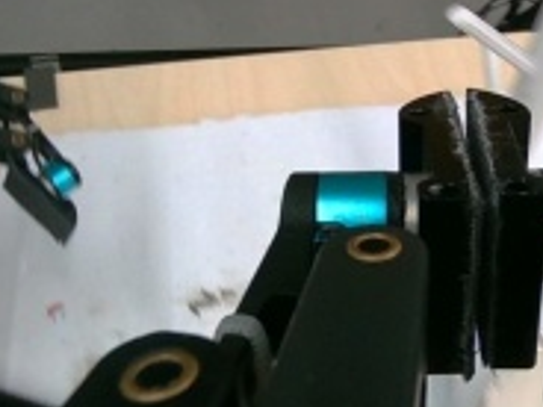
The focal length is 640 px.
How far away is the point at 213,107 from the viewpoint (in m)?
0.51

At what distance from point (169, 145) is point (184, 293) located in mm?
117

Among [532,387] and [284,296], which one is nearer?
[284,296]

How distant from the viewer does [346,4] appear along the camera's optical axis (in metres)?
1.63

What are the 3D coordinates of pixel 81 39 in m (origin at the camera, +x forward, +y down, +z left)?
(1.515, -0.363, 0.406)

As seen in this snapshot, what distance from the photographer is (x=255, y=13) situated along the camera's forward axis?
62.80 inches

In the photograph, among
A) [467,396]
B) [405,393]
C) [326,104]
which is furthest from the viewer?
[326,104]

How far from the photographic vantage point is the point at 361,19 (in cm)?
159.6

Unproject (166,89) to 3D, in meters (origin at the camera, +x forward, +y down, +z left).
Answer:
(0.522, -0.089, 0.078)

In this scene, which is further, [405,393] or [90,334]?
[90,334]

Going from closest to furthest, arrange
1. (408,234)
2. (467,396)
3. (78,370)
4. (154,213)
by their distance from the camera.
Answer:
(408,234) < (467,396) < (78,370) < (154,213)

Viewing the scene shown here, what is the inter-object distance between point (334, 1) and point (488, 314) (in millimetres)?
1643

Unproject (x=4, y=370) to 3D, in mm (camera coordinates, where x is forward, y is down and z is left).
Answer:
(370, 86, 134)

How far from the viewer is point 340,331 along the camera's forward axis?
6.2cm

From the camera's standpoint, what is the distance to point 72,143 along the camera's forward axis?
1.526 feet

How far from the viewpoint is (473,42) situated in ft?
1.85

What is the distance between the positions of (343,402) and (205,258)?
36.0 centimetres

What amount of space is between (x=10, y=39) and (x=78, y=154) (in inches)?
46.27

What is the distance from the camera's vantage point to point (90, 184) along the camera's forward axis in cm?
44.3

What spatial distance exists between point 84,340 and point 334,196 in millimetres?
315

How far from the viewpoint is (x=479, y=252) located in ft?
0.29

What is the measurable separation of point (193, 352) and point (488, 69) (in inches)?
21.03

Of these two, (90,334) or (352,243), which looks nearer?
(352,243)
